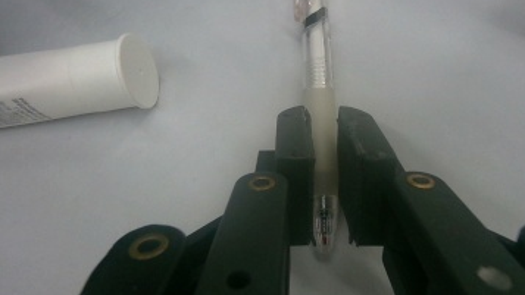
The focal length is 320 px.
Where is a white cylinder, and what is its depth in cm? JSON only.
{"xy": [56, 84], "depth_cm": 10.4}
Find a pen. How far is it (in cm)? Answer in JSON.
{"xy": [322, 126], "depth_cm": 9.8}
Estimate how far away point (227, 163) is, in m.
0.111
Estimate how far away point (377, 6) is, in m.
0.143
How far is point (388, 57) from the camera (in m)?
0.129
